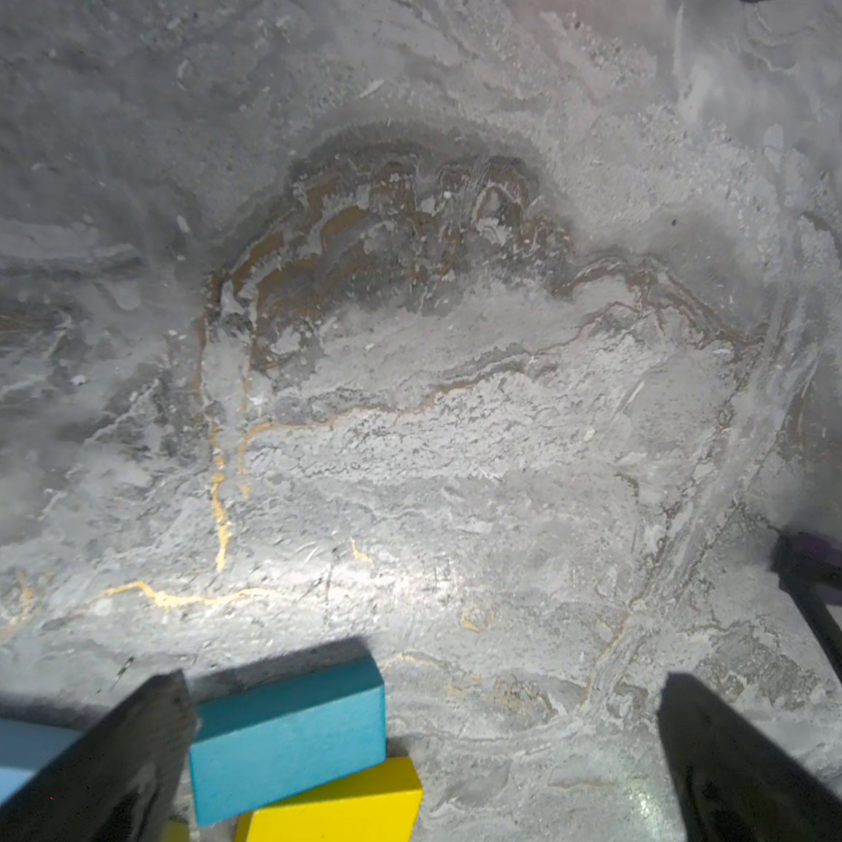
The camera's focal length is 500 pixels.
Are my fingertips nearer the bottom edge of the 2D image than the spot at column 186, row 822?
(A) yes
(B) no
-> (B)
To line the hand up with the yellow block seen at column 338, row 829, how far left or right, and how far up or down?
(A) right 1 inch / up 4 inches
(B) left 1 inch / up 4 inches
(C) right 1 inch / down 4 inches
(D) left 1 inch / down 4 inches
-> (D)
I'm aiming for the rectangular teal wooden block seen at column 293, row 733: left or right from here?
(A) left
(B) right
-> (A)
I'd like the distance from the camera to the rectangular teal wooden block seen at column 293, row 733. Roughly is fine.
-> 6 inches
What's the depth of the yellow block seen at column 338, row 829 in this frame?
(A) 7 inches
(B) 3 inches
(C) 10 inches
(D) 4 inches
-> (A)
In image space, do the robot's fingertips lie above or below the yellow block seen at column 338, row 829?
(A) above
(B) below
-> (A)
